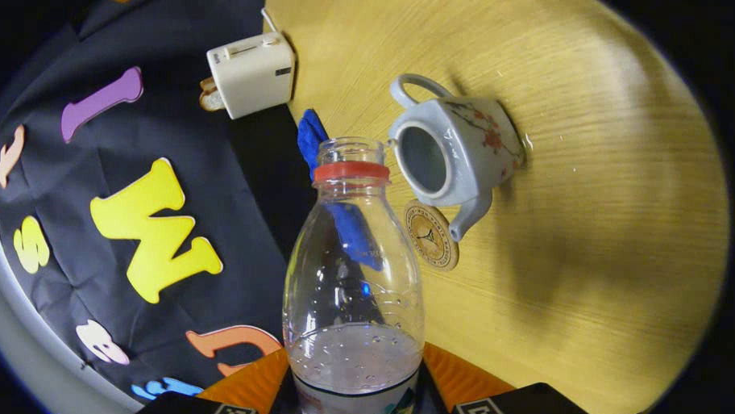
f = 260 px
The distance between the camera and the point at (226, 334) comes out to 55.4 cm.
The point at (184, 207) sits 50.4 cm from the camera.
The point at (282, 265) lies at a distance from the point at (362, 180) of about 57.3 cm.
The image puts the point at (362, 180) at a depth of 9.4 cm.
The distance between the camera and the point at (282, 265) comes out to 59.7 cm.
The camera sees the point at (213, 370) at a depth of 54.0 cm.
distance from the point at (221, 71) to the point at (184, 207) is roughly 37.0 cm
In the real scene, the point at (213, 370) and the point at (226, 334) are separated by 20.1 cm, point to point.
